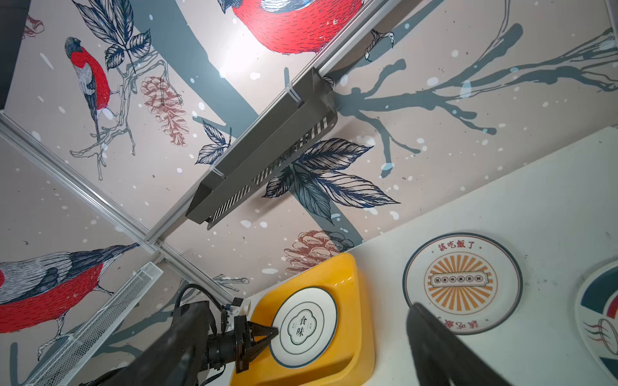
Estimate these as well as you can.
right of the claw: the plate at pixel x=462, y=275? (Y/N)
Y

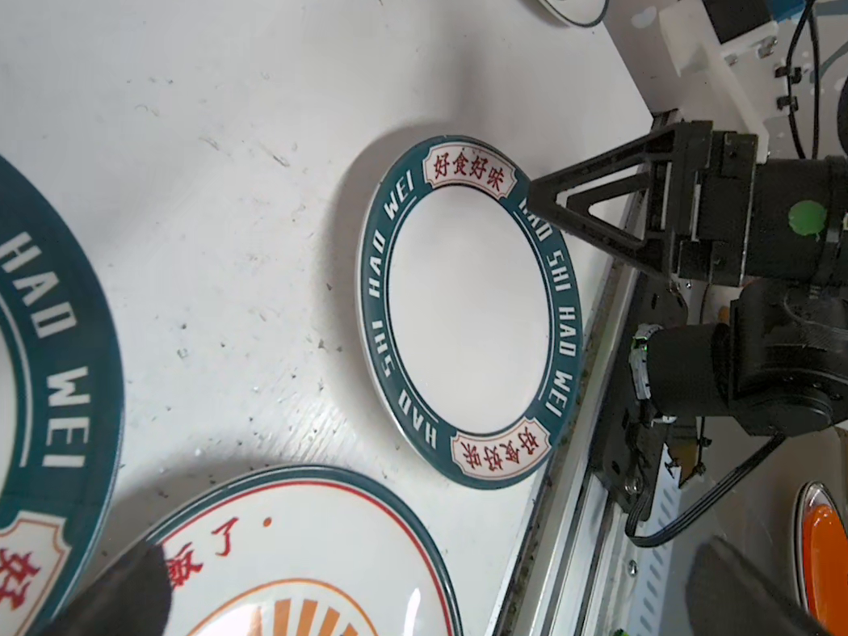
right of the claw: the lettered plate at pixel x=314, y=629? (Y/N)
N

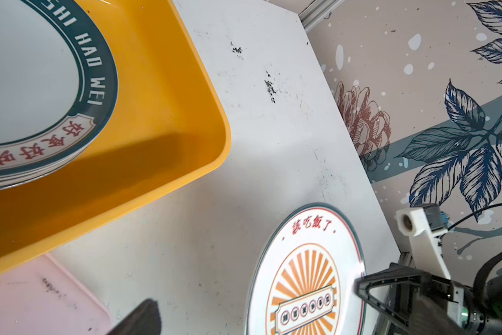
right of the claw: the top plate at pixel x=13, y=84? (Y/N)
N

